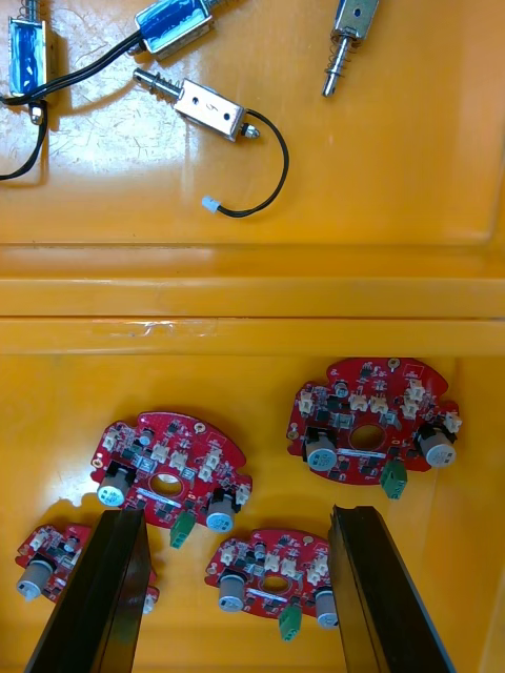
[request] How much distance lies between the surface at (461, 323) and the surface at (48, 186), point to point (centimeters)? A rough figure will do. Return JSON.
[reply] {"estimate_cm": 20}
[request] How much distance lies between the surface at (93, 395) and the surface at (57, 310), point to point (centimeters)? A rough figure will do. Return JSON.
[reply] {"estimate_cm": 9}
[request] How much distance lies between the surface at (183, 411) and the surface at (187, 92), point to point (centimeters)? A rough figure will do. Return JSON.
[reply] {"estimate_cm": 16}
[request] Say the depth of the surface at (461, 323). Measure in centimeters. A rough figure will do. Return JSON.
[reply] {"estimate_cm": 15}
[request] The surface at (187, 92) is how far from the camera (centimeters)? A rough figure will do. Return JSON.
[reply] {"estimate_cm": 18}
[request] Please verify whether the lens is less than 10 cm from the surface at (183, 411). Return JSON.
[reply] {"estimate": false}
